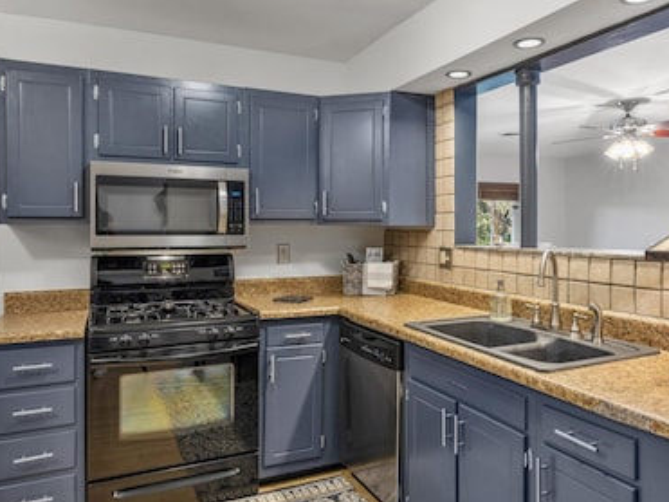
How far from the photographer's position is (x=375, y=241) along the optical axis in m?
3.82

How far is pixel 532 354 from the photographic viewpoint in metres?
2.18

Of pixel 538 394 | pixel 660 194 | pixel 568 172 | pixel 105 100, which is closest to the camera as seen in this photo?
pixel 538 394

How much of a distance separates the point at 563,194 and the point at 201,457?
6.82m

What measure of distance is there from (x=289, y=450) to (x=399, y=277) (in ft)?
4.20

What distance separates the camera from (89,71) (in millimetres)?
2827

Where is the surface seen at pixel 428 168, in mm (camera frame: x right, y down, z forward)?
(575, -501, 3247)

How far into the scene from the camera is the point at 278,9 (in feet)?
9.11

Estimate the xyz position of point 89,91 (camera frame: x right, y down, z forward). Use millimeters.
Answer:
(-1239, -818, 2822)

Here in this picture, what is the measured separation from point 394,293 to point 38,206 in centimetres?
200

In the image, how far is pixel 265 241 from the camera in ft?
11.6

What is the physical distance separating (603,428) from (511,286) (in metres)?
1.27

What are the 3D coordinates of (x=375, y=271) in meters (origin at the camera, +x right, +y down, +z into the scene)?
(0.27, 0.12, 3.37)

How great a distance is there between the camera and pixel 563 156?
7.52m

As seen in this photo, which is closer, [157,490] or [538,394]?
[538,394]

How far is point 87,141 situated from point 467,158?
2.06 m

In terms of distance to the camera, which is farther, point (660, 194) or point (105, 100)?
point (660, 194)

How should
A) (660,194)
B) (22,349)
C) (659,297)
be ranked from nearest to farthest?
(659,297)
(22,349)
(660,194)

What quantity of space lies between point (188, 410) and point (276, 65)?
2.17m

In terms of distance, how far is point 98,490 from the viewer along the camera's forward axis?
2.51 metres

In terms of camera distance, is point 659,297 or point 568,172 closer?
point 659,297

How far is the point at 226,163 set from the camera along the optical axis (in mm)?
3099

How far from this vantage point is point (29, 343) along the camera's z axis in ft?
7.94
